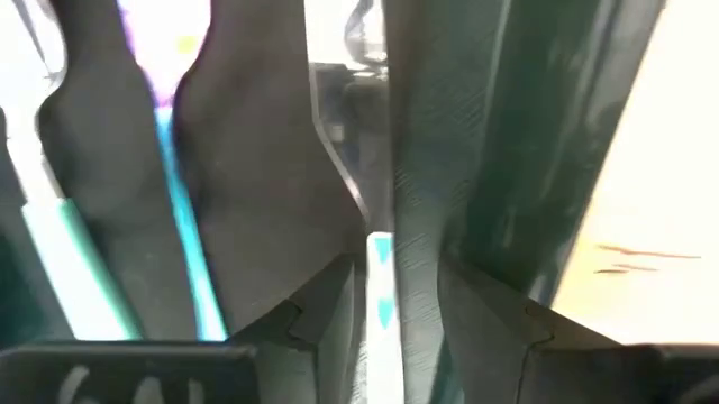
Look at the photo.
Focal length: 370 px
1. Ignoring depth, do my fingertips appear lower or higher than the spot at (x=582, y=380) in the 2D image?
In the 2D image, the fingertips appear higher than the spot at (x=582, y=380).
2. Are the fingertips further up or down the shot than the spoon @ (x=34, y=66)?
In the shot, the fingertips appear further down.
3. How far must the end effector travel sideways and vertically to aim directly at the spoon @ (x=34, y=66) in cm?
10.0 centimetres to the left and 5.6 centimetres up to line up with the spoon @ (x=34, y=66).
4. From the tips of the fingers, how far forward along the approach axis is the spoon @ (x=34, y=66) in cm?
Still 0.9 centimetres.
